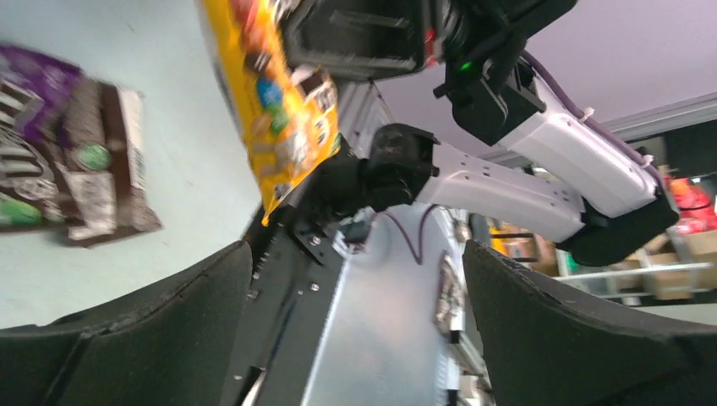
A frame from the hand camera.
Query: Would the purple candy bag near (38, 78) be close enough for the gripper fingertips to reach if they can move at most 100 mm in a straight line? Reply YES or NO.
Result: NO
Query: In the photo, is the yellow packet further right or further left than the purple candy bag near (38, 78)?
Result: right
